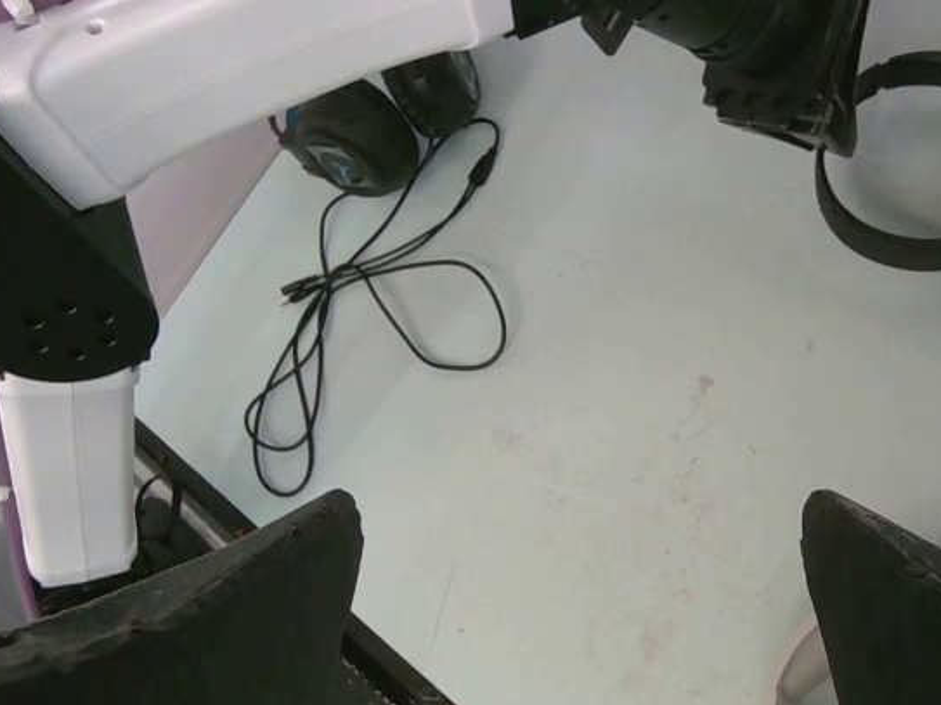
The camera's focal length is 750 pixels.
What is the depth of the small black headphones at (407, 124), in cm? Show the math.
Real size ≈ 15.5 cm
Opposite edges: (302, 162), (481, 98)
Size in the image = sqrt((481 - 302)^2 + (162 - 98)^2) = 190 px
Distance from the camera = focal length * real size / size in the image = 750 * 15.5 / 190 = 61.2 cm
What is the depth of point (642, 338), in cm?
52.6
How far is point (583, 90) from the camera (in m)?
0.61
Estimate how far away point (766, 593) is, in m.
0.44
